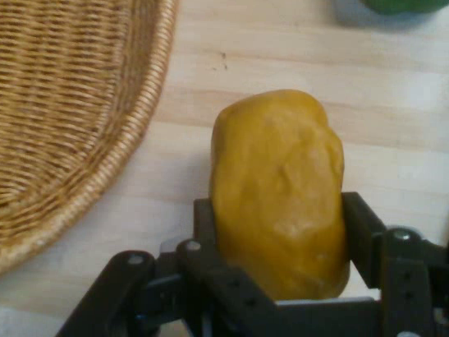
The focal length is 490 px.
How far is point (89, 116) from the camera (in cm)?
30.6
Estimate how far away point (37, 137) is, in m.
0.31
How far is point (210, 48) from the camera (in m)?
0.31
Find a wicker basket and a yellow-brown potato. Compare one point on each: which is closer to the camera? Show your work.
Wicker basket: at (48, 36), depth ≈ 32.6 cm
Yellow-brown potato: at (277, 154), depth ≈ 17.2 cm
Depths: 17.2 < 32.6
Answer: yellow-brown potato
